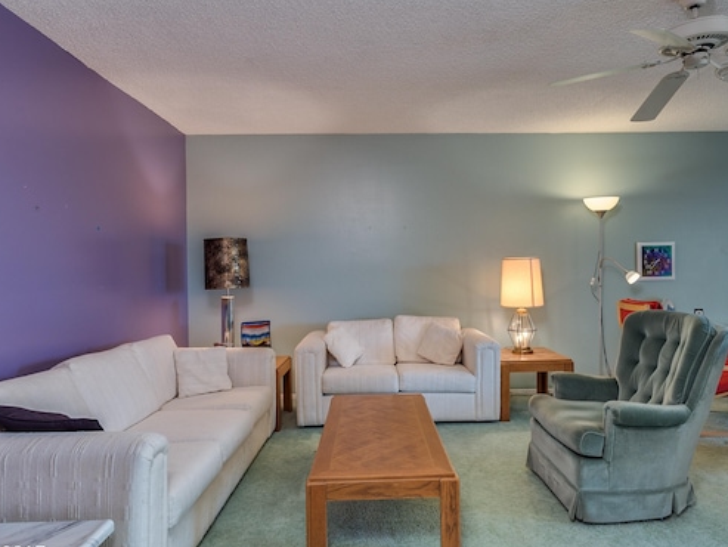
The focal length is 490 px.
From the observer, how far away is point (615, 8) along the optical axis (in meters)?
2.36

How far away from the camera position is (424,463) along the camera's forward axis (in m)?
2.14

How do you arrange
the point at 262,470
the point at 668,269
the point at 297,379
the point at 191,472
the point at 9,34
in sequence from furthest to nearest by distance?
the point at 668,269 → the point at 297,379 → the point at 262,470 → the point at 9,34 → the point at 191,472

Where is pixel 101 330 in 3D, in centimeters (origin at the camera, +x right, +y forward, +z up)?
(-172, 331, -37)

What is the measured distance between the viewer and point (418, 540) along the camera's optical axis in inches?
89.6

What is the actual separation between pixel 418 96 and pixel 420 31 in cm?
107

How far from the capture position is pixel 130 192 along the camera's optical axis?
12.2ft

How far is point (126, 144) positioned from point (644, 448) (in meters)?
3.84

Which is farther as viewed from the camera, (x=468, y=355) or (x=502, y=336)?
(x=502, y=336)

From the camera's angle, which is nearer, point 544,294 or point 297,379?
point 297,379

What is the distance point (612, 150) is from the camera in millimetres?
4765

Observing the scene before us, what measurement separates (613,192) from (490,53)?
2.62 m

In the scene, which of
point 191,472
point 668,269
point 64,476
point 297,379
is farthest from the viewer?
point 668,269

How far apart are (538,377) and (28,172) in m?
4.08

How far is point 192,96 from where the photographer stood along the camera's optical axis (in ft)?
12.2

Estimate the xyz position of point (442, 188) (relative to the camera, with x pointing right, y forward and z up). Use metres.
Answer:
(0.79, 4.80, 0.85)

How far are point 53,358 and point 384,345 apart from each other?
8.20 ft

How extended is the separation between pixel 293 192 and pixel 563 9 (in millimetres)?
3021

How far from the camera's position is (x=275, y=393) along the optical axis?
381 cm

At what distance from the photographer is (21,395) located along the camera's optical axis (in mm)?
2101

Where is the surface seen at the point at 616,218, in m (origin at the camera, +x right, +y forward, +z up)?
(2.57, 4.80, 0.56)

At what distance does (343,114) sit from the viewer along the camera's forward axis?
416cm

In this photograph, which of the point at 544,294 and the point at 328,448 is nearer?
the point at 328,448
